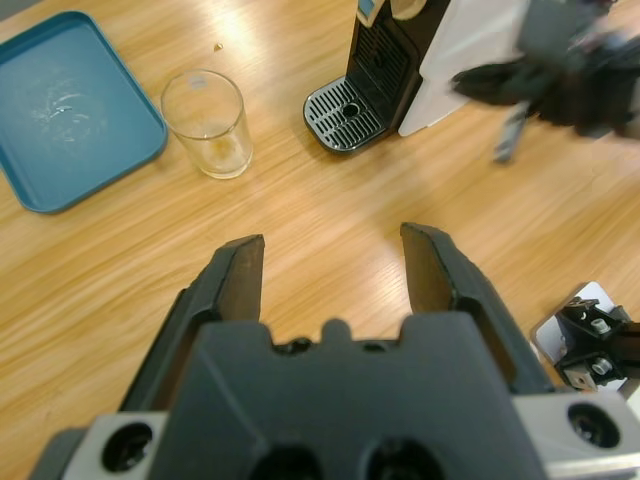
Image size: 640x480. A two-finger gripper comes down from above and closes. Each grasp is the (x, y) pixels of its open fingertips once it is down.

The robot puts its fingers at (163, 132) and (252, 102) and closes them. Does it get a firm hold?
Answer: Yes

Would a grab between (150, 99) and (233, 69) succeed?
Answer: No

